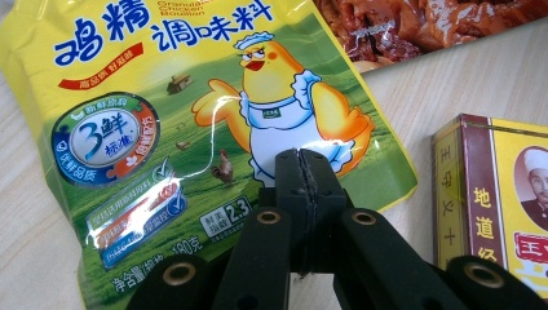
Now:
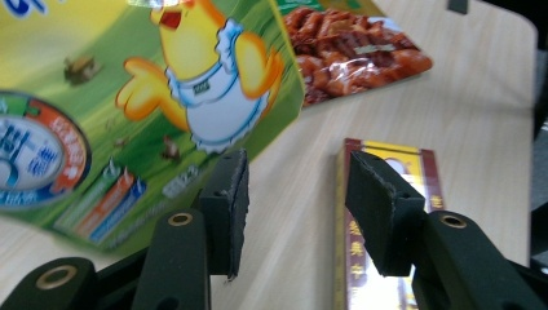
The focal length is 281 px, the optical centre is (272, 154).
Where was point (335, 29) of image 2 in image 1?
out of view
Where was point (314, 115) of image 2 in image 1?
[400, 77]
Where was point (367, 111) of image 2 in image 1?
[475, 72]
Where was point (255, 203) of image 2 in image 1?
hidden
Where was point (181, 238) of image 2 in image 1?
on the gripper
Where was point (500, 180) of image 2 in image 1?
out of view
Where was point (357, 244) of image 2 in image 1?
hidden
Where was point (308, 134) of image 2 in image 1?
[391, 105]
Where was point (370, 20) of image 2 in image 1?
out of view
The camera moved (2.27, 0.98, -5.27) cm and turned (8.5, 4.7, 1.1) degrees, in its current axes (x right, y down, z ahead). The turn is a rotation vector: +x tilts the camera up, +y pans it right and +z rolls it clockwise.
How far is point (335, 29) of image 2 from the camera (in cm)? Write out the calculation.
Match in image 1: out of view, so can't triangulate
Depth by eye ≈ 24.1 cm
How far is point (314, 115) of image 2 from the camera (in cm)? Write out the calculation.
Match in image 1: (400, 77)
Lens distortion: small
Corrected for the turn = (400, 77) rotated by (-8.5, -4.7, -1.1) degrees = (369, 120)
Parallax in x = 369 − 314 = 55 px
Pixels from centre = 369 − 272 = 97 px
Depth = (focal length × move right − pixels from centre × move ahead) ÷ parallax = (281 × 2.27 − 97 × (-5.27)) ÷ 55 = (637.87 − (-511.19)) ÷ 55 = 1149.06 ÷ 55 = 20.9 cm
